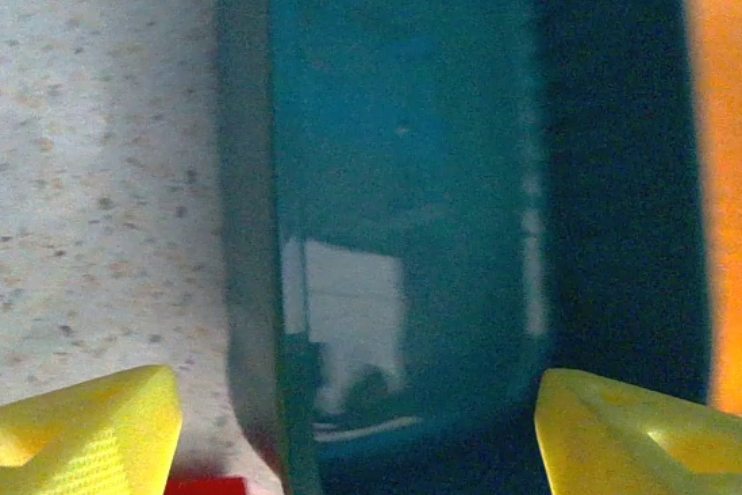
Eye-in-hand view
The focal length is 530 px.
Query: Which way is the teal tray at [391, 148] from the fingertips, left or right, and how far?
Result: right 1.2 centimeters
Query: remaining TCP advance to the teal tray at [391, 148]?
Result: 12.4 centimeters
